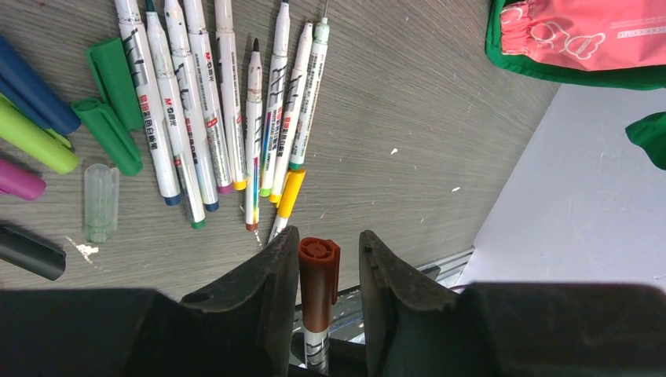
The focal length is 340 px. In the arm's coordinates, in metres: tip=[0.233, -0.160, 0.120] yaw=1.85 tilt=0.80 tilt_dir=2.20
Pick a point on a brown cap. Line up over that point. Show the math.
Brown cap: at (317, 250)
Where the gripper would land: (218, 153)
Error right in the picture: about -0.015 m, ignoring height (the point only appears right of the landing spot because of the viewpoint)
Error up in the picture: about 0.007 m, ignoring height (the point only appears below the landing spot because of the viewpoint)
Picture right, in the arm's axes = (cos(yaw), sin(yaw)) = (cos(1.85), sin(1.85)) = (-0.276, 0.961)
Picture up, in the arm's axes = (-sin(yaw), cos(yaw)) = (-0.961, -0.276)
Move = error right * picture right + error up * picture up = -0.015 * (-0.276, 0.961) + 0.007 * (-0.961, -0.276) = (-0.003, -0.016) m
New position = tip + move = (0.233, -0.160) + (-0.003, -0.016) = (0.230, -0.176) m
Distance to move = sqrt((-0.003)^2 + (-0.016)^2) = 0.016 m
Already lined up (within 0.02 m)? 0.016 < 0.02, so yes
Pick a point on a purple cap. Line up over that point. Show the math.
Purple cap: at (21, 184)
Where the gripper would land: (218, 153)
Error right in the picture: about -0.088 m
Error up in the picture: about 0.019 m, ignoring height (the point only appears below the landing spot because of the viewpoint)
Picture right, in the arm's axes = (cos(yaw), sin(yaw)) = (cos(1.85), sin(1.85)) = (-0.276, 0.961)
Picture up, in the arm's axes = (-sin(yaw), cos(yaw)) = (-0.961, -0.276)
Move = error right * picture right + error up * picture up = -0.088 * (-0.276, 0.961) + 0.019 * (-0.961, -0.276) = (0.006, -0.090) m
New position = tip + move = (0.233, -0.160) + (0.006, -0.090) = (0.239, -0.250) m
Distance to move = sqrt(0.006^2 + (-0.090)^2) = 0.090 m
Already lined up (within 0.02 m)? 0.090 >= 0.02, so no
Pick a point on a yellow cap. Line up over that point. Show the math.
Yellow cap: at (294, 174)
Where the gripper would land: (218, 153)
Error right in the picture: about 0.057 m
Error up in the picture: about -0.040 m
Picture right, in the arm's axes = (cos(yaw), sin(yaw)) = (cos(1.85), sin(1.85)) = (-0.276, 0.961)
Picture up, in the arm's axes = (-sin(yaw), cos(yaw)) = (-0.961, -0.276)
Move = error right * picture right + error up * picture up = 0.057 * (-0.276, 0.961) + (-0.040) * (-0.961, -0.276) = (0.023, 0.066) m
New position = tip + move = (0.233, -0.160) + (0.023, 0.066) = (0.256, -0.094) m
Distance to move = sqrt(0.023^2 + 0.066^2) = 0.070 m
Already lined up (within 0.02 m)? 0.070 >= 0.02, so no
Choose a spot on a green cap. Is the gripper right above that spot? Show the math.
Green cap: at (104, 54)
Where the gripper would land: (218, 153)
Error right in the picture: about -0.040 m
Error up in the picture: about 0.065 m
Picture right, in the arm's axes = (cos(yaw), sin(yaw)) = (cos(1.85), sin(1.85)) = (-0.276, 0.961)
Picture up, in the arm's axes = (-sin(yaw), cos(yaw)) = (-0.961, -0.276)
Move = error right * picture right + error up * picture up = -0.040 * (-0.276, 0.961) + 0.065 * (-0.961, -0.276) = (-0.051, -0.056) m
New position = tip + move = (0.233, -0.160) + (-0.051, -0.056) = (0.182, -0.216) m
Distance to move = sqrt((-0.051)^2 + (-0.056)^2) = 0.076 m
Lined up (within 0.02 m)? 0.076 >= 0.02, so no
